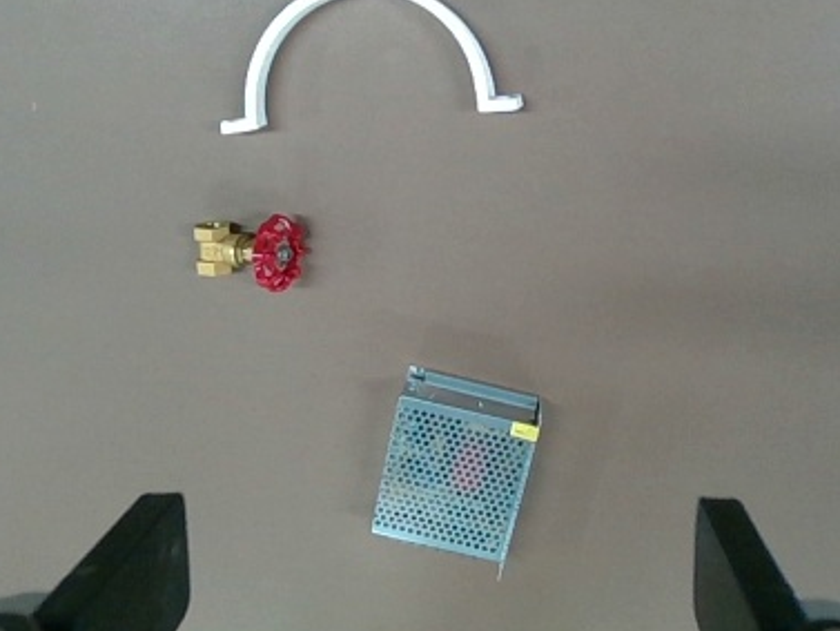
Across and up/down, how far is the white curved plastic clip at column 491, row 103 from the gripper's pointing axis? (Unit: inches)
right 0.3 inches, up 4.0 inches
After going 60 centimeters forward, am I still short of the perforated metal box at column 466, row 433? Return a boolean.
false
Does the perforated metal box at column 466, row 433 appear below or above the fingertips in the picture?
above
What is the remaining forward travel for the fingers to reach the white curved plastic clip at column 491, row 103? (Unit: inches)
approx. 15.7 inches
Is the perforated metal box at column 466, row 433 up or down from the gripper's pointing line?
down
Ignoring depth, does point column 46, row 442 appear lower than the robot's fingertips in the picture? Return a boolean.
false
